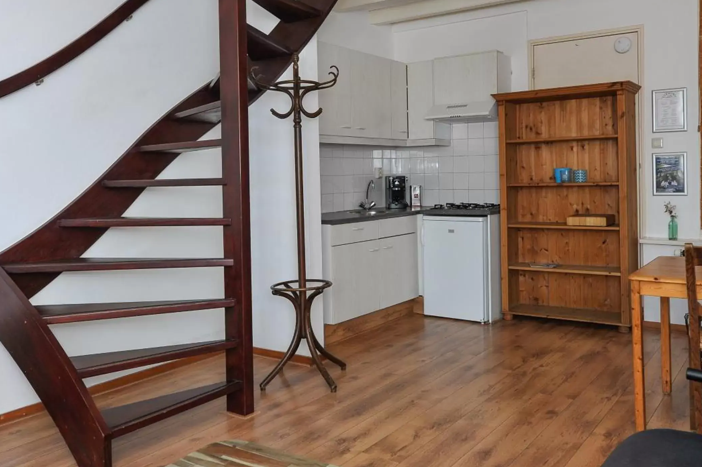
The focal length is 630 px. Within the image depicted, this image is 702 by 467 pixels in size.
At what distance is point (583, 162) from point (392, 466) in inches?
140

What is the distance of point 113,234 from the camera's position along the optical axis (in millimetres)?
3779

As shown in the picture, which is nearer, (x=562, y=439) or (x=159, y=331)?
(x=562, y=439)

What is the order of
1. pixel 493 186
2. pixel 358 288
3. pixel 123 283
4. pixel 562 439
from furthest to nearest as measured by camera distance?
pixel 493 186 → pixel 358 288 → pixel 123 283 → pixel 562 439

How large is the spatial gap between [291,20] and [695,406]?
3140 millimetres

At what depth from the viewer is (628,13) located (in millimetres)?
4993

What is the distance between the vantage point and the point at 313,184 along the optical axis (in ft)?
14.0

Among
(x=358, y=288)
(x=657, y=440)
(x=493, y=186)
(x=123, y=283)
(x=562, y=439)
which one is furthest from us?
(x=493, y=186)

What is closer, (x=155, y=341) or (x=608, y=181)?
(x=155, y=341)

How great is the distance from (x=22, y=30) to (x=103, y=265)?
140 centimetres

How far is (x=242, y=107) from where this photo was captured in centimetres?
325

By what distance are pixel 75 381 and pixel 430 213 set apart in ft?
11.1

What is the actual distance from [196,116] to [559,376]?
9.02 ft

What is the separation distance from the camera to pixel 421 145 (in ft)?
19.4

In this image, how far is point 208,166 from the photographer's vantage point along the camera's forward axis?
4.35 metres

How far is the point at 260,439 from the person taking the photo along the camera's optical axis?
3056mm

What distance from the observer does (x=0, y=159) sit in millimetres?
3285

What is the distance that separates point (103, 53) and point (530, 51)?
3.60m

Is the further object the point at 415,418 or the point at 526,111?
the point at 526,111

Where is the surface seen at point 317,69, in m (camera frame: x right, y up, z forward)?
(-0.24, 1.18, 4.44)

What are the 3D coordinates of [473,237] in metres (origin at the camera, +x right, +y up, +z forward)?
(1.03, -0.03, 5.24)

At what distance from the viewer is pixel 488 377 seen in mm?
3882

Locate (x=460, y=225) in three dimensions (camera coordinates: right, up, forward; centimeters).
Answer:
(93, 7, 529)
